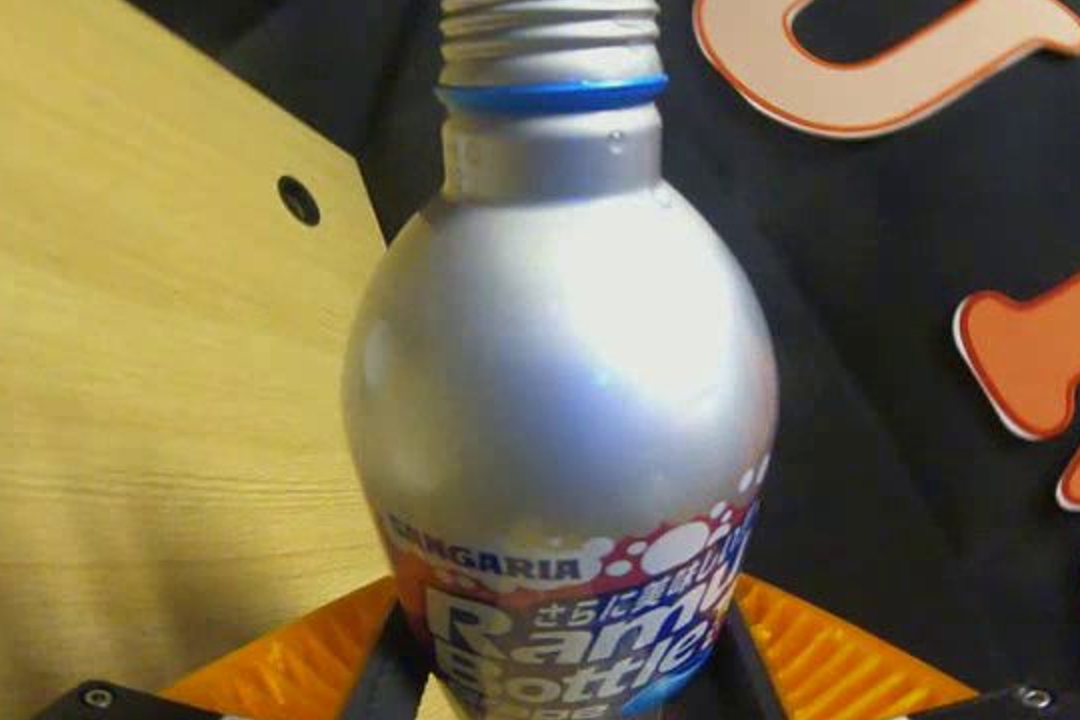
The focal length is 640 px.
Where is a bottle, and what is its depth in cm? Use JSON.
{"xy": [559, 369], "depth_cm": 7.2}
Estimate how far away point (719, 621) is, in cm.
10.3
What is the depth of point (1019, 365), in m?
0.307
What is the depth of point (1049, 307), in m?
0.305
